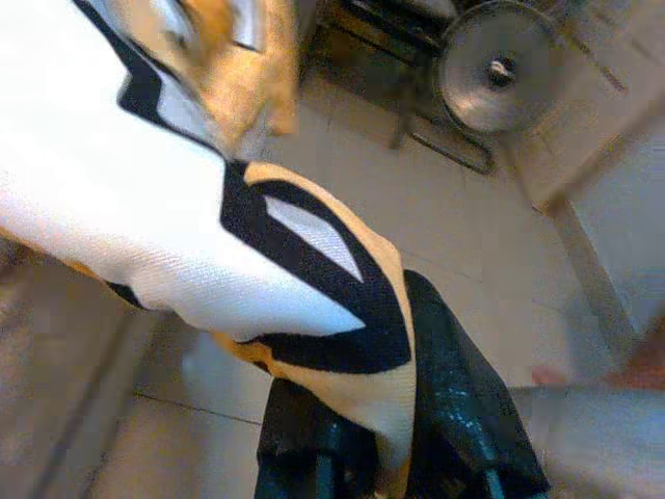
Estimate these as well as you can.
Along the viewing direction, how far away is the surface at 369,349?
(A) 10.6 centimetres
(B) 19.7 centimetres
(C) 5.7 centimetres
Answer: (C)
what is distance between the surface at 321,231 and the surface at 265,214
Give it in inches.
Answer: 0.3 inches
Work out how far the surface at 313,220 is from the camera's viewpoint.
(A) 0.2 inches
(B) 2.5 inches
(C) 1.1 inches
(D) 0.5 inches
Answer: (B)
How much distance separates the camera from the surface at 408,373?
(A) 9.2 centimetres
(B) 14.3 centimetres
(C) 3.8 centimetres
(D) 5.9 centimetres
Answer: (D)
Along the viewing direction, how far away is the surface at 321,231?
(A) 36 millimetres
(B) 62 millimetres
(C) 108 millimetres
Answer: (B)
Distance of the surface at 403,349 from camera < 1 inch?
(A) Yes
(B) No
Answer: (B)
